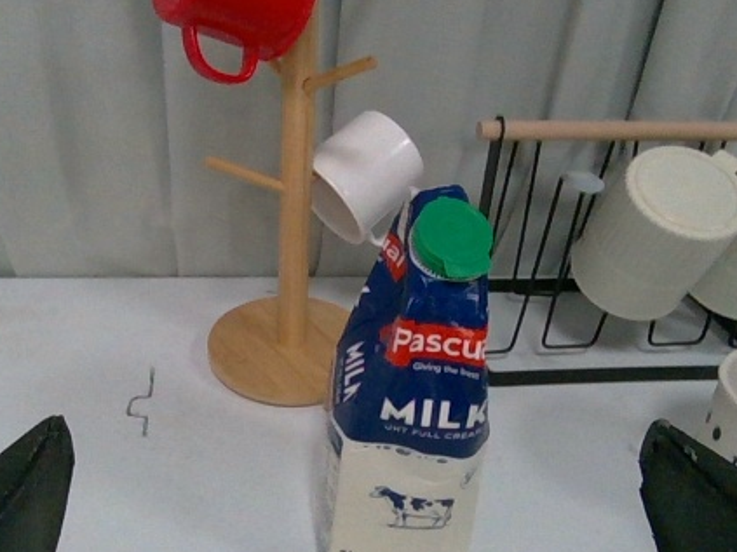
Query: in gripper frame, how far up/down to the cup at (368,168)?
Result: The TCP, moving up or down in the gripper frame to center on the cup at (368,168), needs to go 97 mm down.
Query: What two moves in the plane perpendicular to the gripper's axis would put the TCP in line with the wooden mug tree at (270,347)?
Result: It's 16 mm to the left and 236 mm down in the gripper's frame.
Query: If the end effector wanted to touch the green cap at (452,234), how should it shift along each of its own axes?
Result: In the gripper frame, the offset from the fingertips to the green cap at (452,234) is 56 mm to the right, 47 mm down and 158 mm forward.
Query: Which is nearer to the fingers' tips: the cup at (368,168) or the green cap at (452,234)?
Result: closer: the green cap
